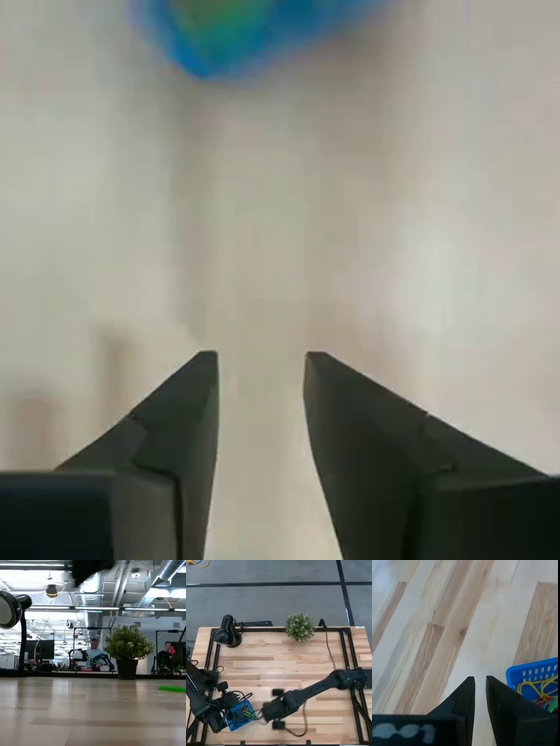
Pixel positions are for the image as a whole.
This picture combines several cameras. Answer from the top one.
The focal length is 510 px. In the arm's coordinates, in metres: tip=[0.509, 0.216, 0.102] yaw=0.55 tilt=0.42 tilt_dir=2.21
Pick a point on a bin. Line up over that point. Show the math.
Bin: at (244, 32)
Going straight down, the gripper lands at: (248, 339)
Gap right in the picture ~ -0.003 m
Gap up in the picture ~ 0.130 m
Picture right, in the arm's axes = (cos(yaw), sin(yaw)) = (cos(0.55), sin(0.55)) = (0.853, 0.523)
Picture up, in the arm's axes = (-sin(yaw), cos(yaw)) = (-0.523, 0.853)
Move = gap right * picture right + gap up * picture up = -0.003 * (0.853, 0.523) + 0.130 * (-0.523, 0.853) = (-0.071, 0.109) m
New position = tip + move = (0.509, 0.216) + (-0.071, 0.109) = (0.438, 0.325) m
Distance to move = sqrt((-0.071)**2 + 0.109**2) = 0.130 m
Lined up before moving (within 0.02 m)? 0.130 >= 0.02, so no
